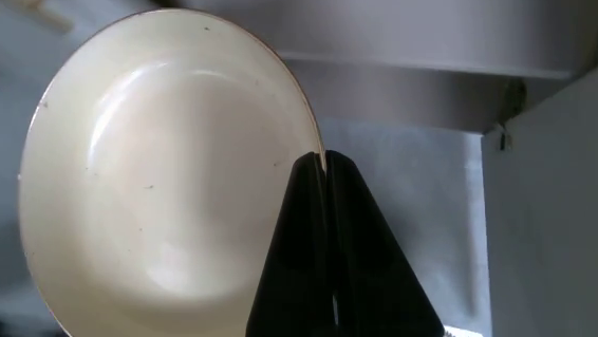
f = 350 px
Question: Estimate the depth separation of the spot at 372,105 relative to the spot at 501,185.
Answer: 15.5 centimeters farther.

Question: Estimate how far the spot at 461,21 lies from the spot at 501,185 in the physical scene.
Answer: Close to 27.4 centimeters.

Question: Estimate how far from the lens the spot at 468,112 is.
Answer: 61.0 centimeters.

